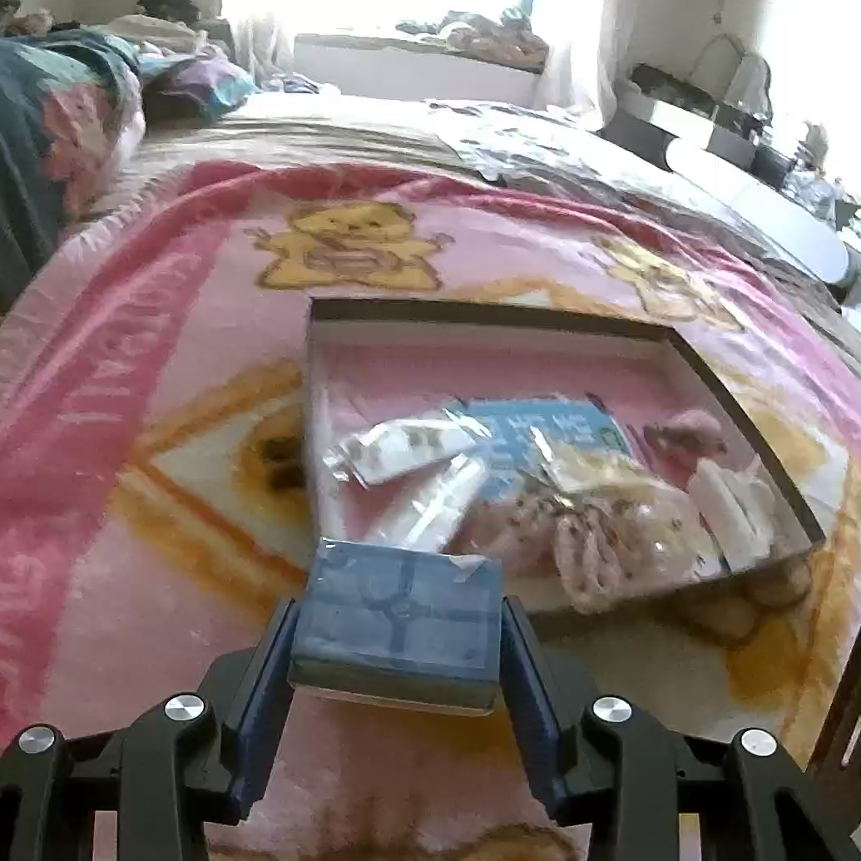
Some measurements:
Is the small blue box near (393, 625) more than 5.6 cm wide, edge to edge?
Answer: No
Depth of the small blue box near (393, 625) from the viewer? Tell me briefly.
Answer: That's 9.8 cm.
